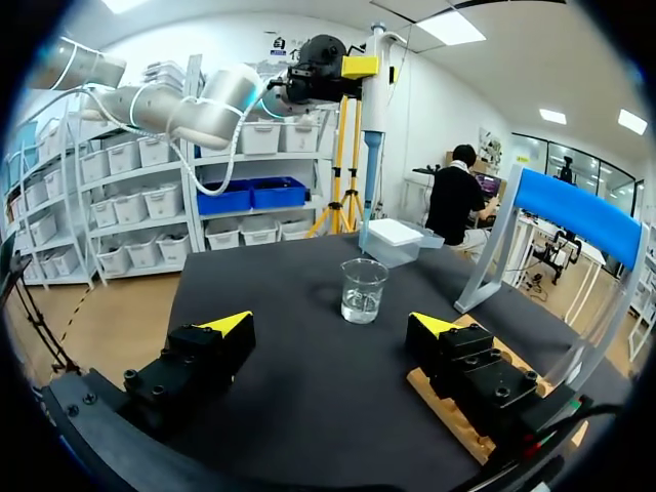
the surface at (279, 334) camera distance ... 278 mm
camera-to-surface at (212, 245) distance ... 1588 mm
the surface at (252, 376) distance from viewpoint ... 208 mm
d(the surface at (419, 136), the surface at (357, 243)) ... 2701 mm
